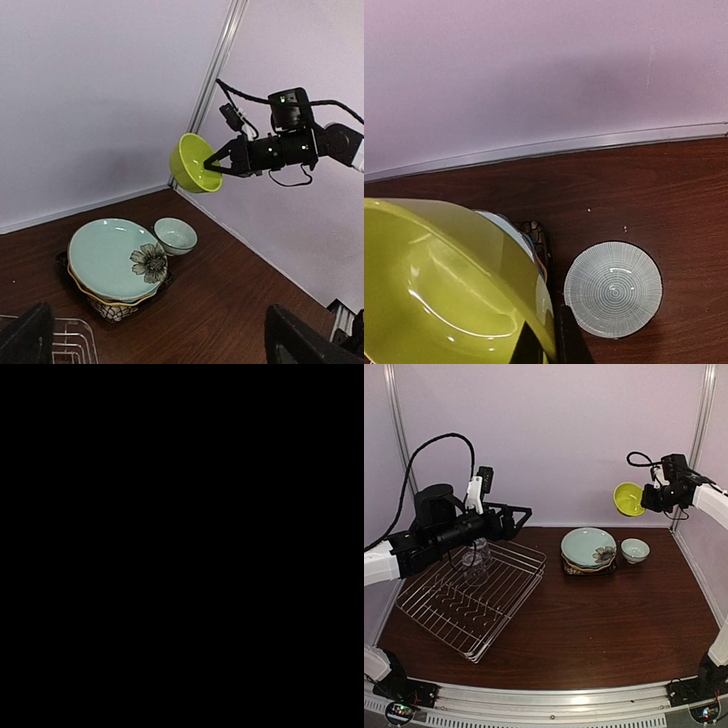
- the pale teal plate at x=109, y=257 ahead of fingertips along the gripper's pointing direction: 32.7 cm
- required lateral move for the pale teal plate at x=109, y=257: Left
